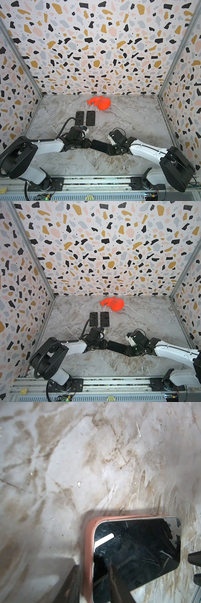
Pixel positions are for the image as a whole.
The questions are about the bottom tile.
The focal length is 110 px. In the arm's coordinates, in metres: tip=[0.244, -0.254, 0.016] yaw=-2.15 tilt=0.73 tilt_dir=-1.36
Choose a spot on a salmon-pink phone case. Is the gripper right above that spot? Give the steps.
Salmon-pink phone case: at (88, 541)
Going straight down, the gripper lands at: (93, 573)
Error right in the image ≈ -0.005 m
Error up in the image ≈ 0.026 m
Image right, in the arm's axes = (cos(yaw), sin(yaw)) = (cos(-2.15), sin(-2.15)) = (-0.547, -0.837)
Image up, in the arm's axes = (-sin(yaw), cos(yaw)) = (0.837, -0.547)
Move = error right × image right + error up × image up = -0.005 × (-0.547, -0.837) + 0.026 × (0.837, -0.547) = (0.024, -0.010) m
New position = tip + move = (0.244, -0.254) + (0.024, -0.010) = (0.268, -0.264) m
Distance to move = √(0.024² + (-0.010)²) = 0.026 m
Lined up (within 0.02 m)? 0.026 ≥ 0.02, so no
